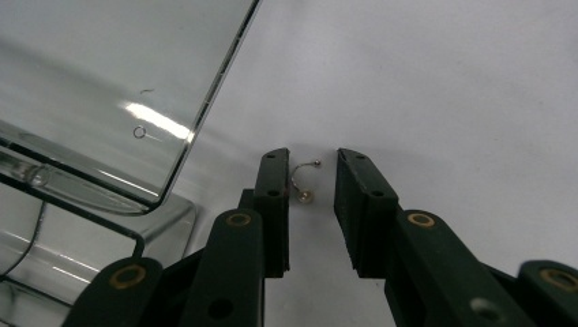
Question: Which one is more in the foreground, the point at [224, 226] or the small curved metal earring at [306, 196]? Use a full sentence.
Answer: In the comparison between the point at [224, 226] and the small curved metal earring at [306, 196], the closer to the camera is the point at [224, 226].

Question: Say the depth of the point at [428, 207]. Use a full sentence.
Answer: From the look of it, the point at [428, 207] is 0.108 m from the camera.

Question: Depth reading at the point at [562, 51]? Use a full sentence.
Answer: The point at [562, 51] is at a depth of 0.097 m.

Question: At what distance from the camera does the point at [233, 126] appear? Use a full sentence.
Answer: From the lens, the point at [233, 126] is about 0.109 m away.

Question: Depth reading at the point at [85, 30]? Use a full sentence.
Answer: The estimated depth of the point at [85, 30] from the camera is 0.108 m.

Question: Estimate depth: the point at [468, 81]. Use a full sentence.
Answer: The depth of the point at [468, 81] is 0.101 m.

